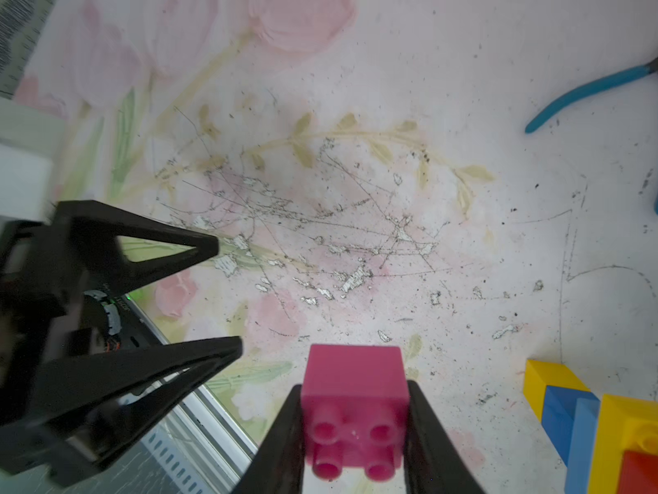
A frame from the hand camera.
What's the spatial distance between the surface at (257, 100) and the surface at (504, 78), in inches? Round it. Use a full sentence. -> Taking depth into account, the surface at (257, 100) and the surface at (504, 78) are 9 inches apart.
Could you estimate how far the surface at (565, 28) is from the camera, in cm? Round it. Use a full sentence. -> The surface at (565, 28) is at a depth of 20 centimeters.
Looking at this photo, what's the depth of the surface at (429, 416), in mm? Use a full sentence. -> The surface at (429, 416) sits 76 millimeters from the camera.
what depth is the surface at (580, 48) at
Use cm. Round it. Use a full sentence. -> The camera is separated from the surface at (580, 48) by 20 centimeters.
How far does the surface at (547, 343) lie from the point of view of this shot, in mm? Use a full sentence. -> From where the picture was taken, the surface at (547, 343) is about 234 millimeters away.
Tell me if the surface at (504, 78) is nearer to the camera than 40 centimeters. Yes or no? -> yes
